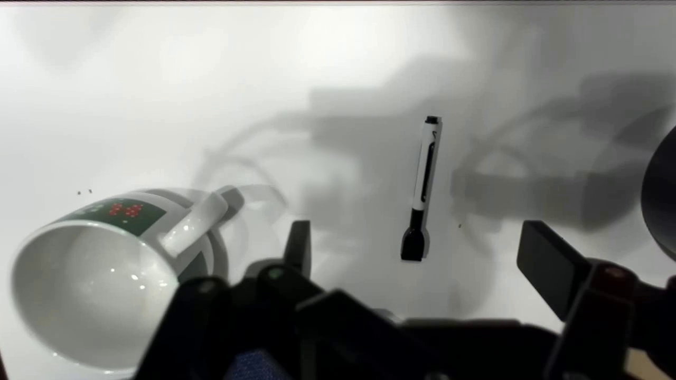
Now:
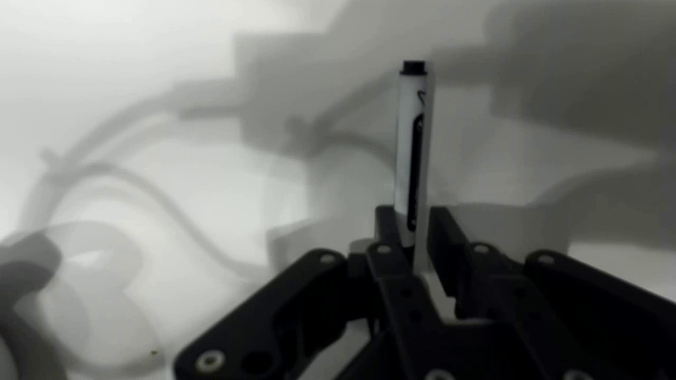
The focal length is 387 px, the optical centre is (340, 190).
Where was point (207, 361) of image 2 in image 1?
on the gripper
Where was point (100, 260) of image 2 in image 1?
[263, 206]
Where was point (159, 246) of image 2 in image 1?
[295, 201]
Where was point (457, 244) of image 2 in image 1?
on the gripper
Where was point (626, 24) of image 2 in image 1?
[545, 107]
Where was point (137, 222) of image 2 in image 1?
[286, 187]
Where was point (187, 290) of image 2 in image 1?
hidden
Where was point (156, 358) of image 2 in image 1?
hidden
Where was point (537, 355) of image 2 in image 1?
on the gripper
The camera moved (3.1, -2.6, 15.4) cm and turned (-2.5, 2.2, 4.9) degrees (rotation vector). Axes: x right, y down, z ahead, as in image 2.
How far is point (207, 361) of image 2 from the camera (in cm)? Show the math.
Match in image 1: it moves with the camera, so can't triangulate
Estimated depth ≈ 8.2 cm
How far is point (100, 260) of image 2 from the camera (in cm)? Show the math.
Match in image 1: (263, 206)
Lens distortion: small
Corrected for the turn = (263, 206) rotated by (2.5, -2.2, -4.9) degrees = (248, 196)
Parallax in x = 248 − 100 = 148 px
Pixels from centre = 248 − 340 = -92 px
Depth = (focal length × move right − pixels from centre × move ahead) ÷ parallax = (387 × 3.1 − (-92) × 15.4) ÷ 148 = (1199.7 − (-1416.8)) ÷ 148 = 2616.5 ÷ 148 = 17.7 cm
